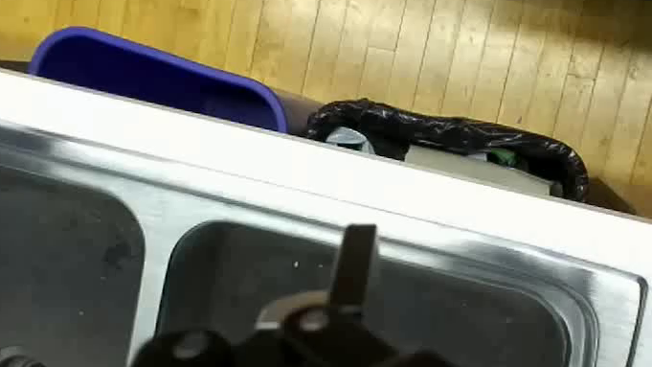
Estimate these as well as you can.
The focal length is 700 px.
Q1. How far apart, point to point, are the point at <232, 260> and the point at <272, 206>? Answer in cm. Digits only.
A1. 9.3

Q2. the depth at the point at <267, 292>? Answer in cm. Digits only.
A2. 70.7

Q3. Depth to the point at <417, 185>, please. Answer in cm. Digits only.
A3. 61.4

